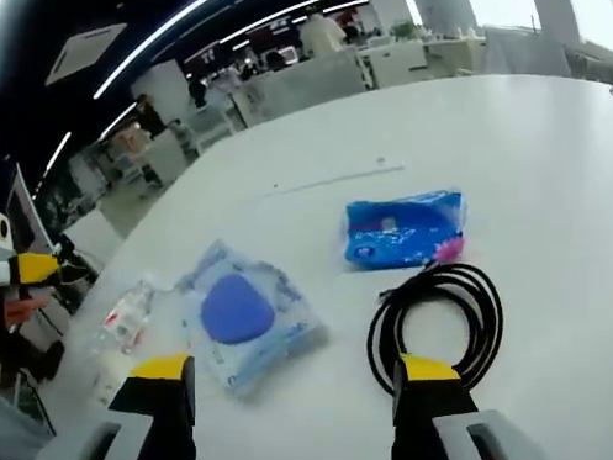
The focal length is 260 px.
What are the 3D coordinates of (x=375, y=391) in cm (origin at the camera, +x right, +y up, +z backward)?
(5.4, -12.0, -16.4)

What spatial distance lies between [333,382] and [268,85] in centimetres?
120.2

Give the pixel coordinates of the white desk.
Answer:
(569, 152)

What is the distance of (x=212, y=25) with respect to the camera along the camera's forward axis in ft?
12.16

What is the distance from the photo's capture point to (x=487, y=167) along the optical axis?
0.30 metres

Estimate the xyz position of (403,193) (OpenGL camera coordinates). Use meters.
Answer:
(0.130, 0.050, -0.329)

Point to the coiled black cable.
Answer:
(437,326)

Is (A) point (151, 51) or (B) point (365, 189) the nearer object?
(B) point (365, 189)

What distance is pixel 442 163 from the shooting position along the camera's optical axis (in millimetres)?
350

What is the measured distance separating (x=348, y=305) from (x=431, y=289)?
7.8 centimetres

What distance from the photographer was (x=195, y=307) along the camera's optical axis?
292 millimetres

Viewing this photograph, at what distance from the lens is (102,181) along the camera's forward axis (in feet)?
13.30

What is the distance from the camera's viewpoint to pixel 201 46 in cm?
394.5

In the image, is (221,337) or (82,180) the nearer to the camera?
(221,337)

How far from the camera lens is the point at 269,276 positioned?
294 millimetres

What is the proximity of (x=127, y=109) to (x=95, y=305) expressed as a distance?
5.48 metres

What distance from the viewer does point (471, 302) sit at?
184mm

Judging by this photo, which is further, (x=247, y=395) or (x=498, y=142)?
(x=498, y=142)

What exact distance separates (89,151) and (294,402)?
5873 mm
